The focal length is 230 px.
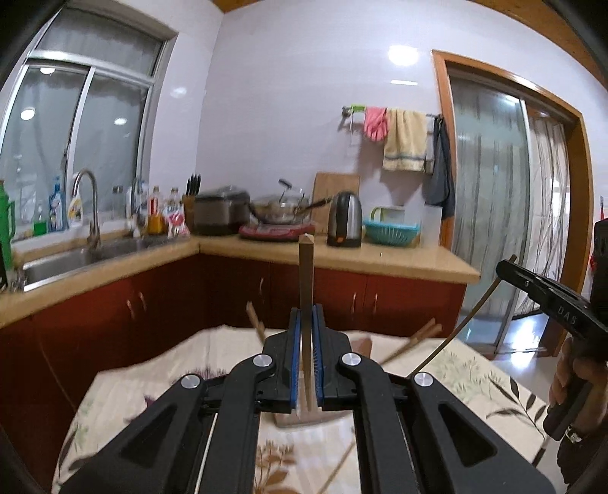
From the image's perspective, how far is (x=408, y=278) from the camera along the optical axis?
0.736 m

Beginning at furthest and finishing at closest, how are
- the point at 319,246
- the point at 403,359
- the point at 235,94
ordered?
the point at 235,94 → the point at 319,246 → the point at 403,359

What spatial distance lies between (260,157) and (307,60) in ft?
2.564

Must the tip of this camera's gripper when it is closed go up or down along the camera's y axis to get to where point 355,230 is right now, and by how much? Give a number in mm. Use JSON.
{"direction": "up", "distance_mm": 139}

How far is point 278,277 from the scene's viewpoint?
879 millimetres

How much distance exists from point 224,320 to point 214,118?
142.6cm

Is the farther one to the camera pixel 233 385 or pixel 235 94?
pixel 235 94

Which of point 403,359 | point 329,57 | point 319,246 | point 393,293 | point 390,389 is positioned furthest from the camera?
point 329,57

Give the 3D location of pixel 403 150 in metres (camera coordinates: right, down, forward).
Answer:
(0.505, -0.543, 1.044)

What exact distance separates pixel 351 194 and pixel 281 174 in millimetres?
620

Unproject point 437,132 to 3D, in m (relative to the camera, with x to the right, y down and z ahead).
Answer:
(0.723, -0.678, 1.001)

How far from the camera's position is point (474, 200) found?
50.10 inches

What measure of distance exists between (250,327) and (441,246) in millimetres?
1081

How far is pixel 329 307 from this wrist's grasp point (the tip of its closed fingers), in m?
0.729

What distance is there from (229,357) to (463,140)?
1802 mm

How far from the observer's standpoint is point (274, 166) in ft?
4.518

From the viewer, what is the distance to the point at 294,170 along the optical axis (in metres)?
1.347

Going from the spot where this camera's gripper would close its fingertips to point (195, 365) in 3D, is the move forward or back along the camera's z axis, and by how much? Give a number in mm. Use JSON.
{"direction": "forward", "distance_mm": 360}

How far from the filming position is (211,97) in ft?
4.609

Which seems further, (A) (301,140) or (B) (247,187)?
(B) (247,187)

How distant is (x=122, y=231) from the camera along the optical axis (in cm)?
99.5

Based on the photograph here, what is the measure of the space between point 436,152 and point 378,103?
1.474ft

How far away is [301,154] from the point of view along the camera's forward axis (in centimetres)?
131.6

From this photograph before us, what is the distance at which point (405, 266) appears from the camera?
0.721 m

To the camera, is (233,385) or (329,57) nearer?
(233,385)

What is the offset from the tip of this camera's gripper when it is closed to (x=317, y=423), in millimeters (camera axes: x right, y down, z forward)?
(21, 270, 212)

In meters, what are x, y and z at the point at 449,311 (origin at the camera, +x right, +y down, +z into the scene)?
(0.526, 0.202, 0.717)
